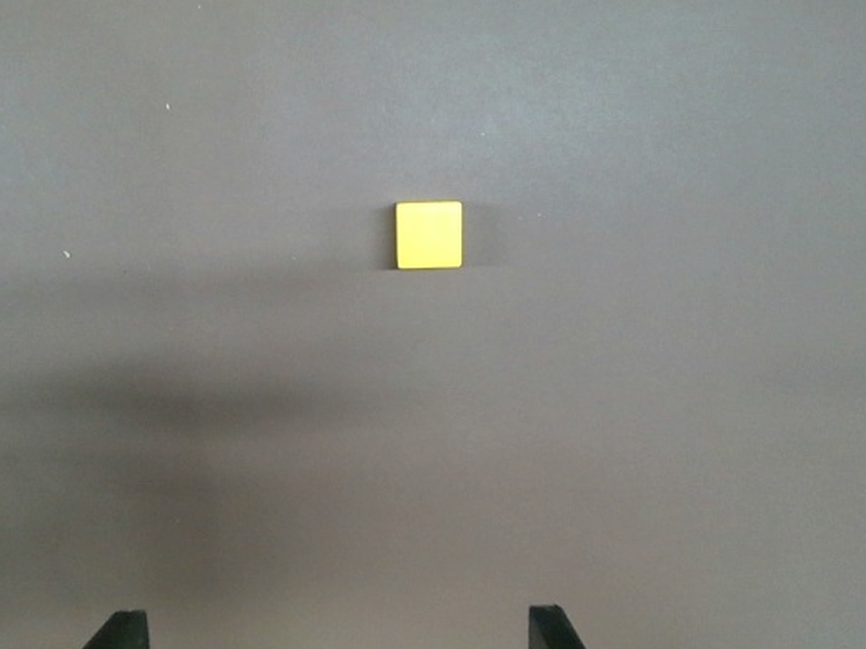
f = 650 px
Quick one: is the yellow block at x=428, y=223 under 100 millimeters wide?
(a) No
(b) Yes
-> (b) Yes
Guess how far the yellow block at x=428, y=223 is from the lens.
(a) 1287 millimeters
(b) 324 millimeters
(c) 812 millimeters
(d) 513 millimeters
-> (d) 513 millimeters
